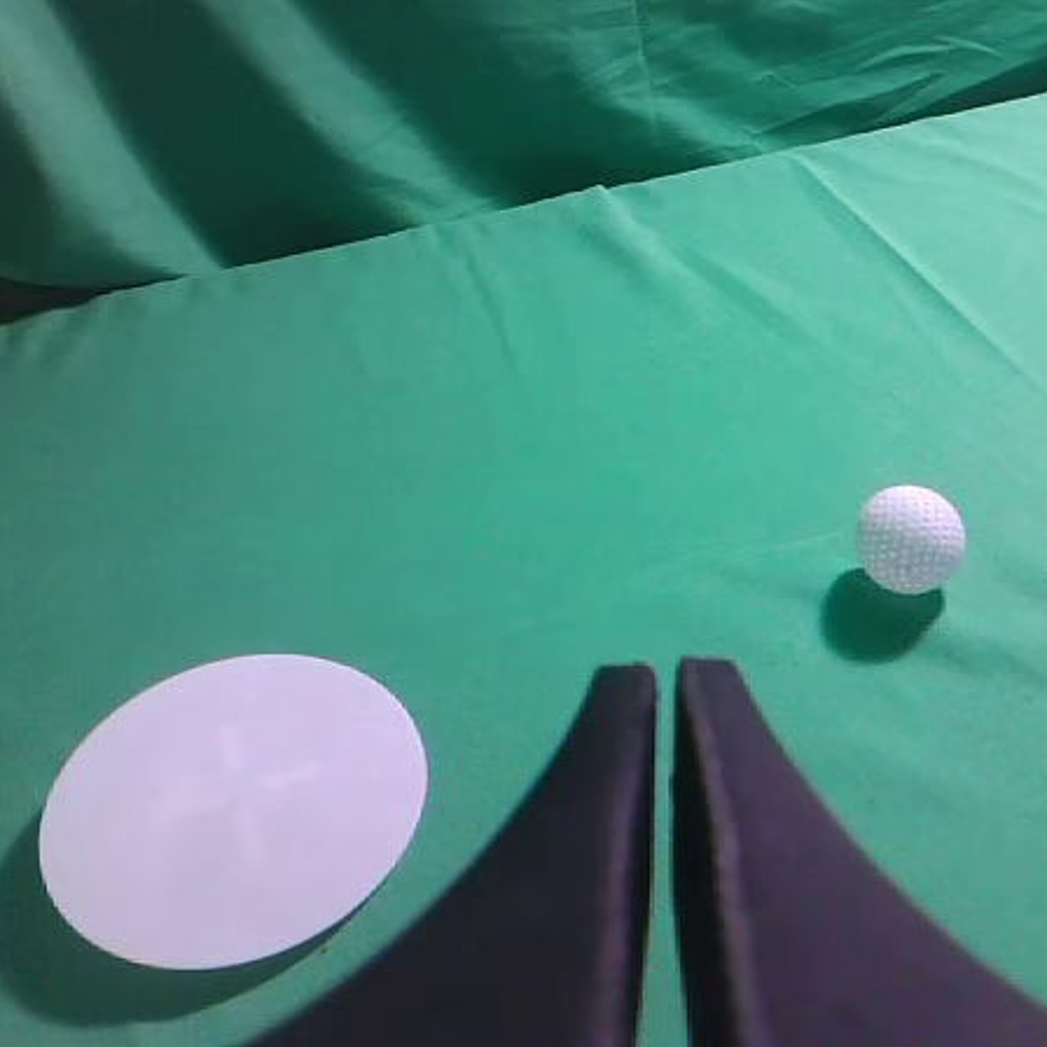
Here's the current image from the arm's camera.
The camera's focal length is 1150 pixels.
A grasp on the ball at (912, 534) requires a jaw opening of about 0.038 m.
